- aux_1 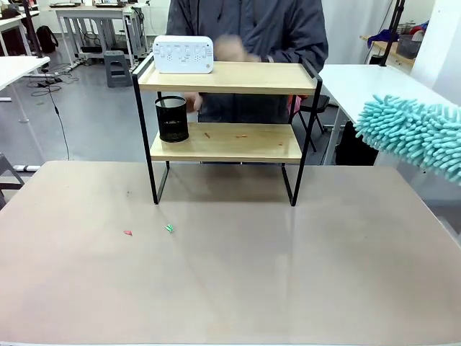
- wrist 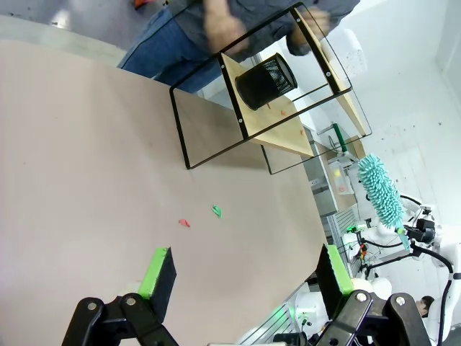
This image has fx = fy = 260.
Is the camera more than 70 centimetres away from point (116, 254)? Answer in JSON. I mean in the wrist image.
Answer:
{"estimate": false}
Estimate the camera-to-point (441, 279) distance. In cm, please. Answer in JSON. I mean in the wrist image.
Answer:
{"estimate_cm": 256.2}
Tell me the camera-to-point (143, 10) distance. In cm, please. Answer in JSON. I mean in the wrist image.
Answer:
{"estimate_cm": 178.2}
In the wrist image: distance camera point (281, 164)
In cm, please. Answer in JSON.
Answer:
{"estimate_cm": 107.9}
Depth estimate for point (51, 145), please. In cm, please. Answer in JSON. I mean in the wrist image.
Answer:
{"estimate_cm": 33.0}
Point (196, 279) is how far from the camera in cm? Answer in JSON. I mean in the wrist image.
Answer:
{"estimate_cm": 48.1}
